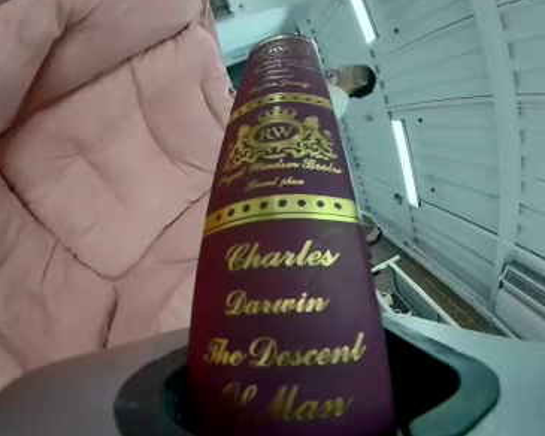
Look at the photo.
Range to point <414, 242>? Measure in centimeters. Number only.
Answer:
364.4
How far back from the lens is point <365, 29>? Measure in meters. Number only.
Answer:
1.925
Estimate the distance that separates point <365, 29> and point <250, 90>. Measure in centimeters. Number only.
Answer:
291.5
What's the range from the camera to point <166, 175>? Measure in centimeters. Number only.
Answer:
48.0
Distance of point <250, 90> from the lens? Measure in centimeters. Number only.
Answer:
11.3
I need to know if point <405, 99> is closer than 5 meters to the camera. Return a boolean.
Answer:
True
